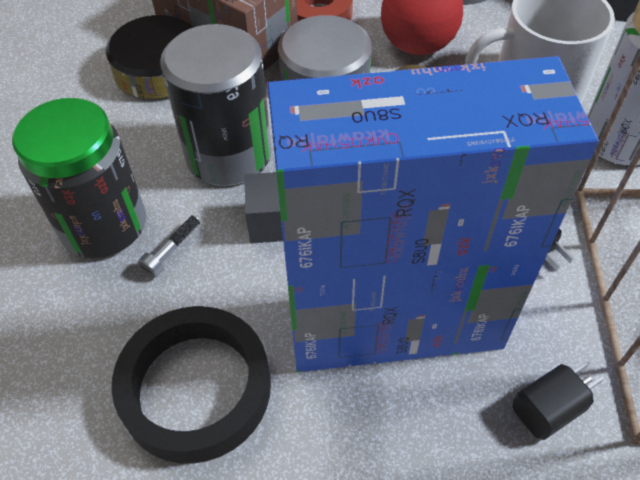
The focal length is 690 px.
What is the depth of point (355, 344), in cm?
44.7
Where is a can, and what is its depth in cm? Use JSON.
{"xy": [218, 102], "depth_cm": 49.0}
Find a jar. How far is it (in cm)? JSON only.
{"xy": [80, 176], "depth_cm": 45.6}
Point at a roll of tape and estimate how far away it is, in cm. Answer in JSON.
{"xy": [168, 337], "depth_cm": 47.4}
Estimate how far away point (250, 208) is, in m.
0.51
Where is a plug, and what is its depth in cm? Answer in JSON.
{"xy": [554, 400], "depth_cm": 42.8}
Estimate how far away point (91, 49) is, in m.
0.67
